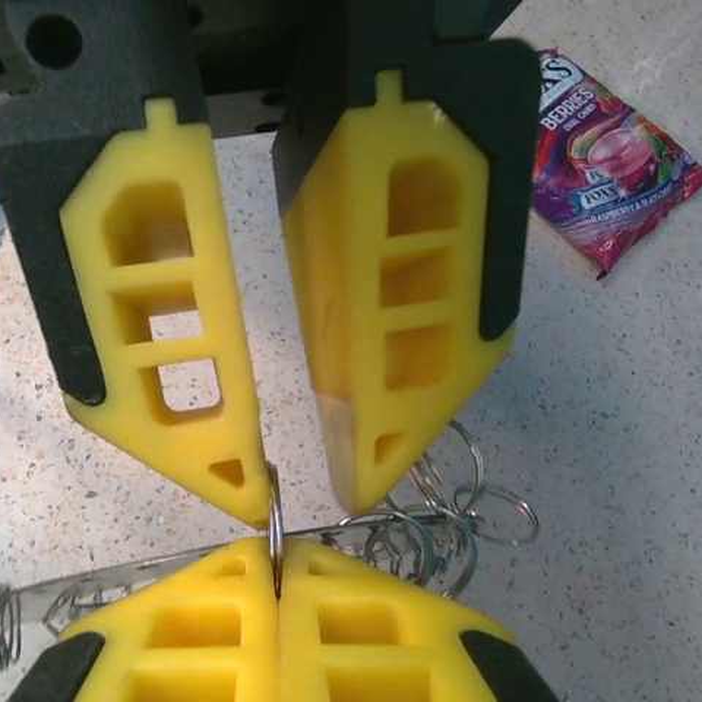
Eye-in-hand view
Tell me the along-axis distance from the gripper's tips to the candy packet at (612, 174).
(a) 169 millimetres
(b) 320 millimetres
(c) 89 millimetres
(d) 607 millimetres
b

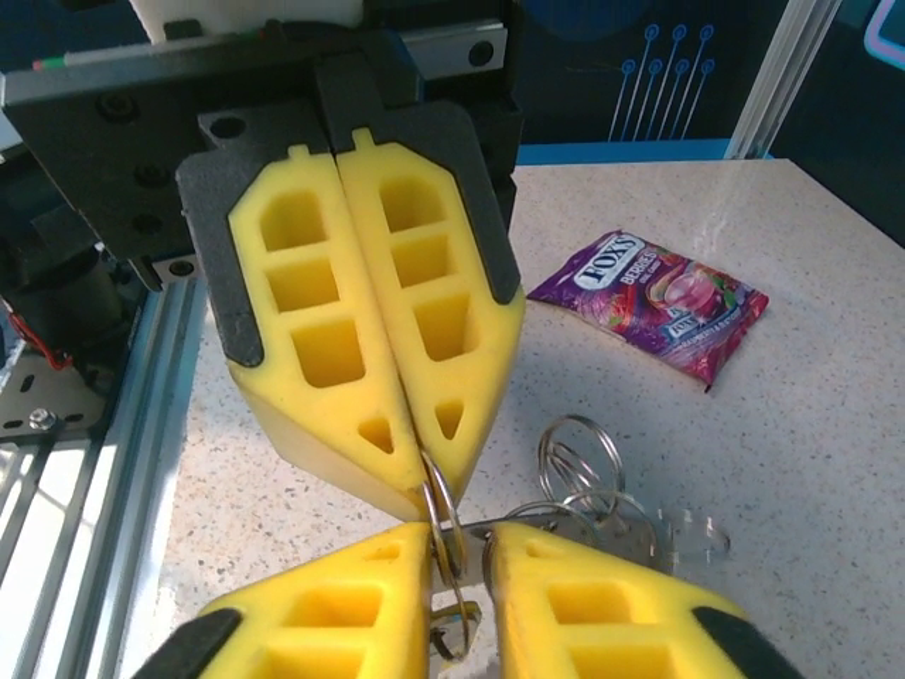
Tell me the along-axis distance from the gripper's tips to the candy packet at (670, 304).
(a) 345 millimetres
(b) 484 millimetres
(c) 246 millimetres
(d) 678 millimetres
a

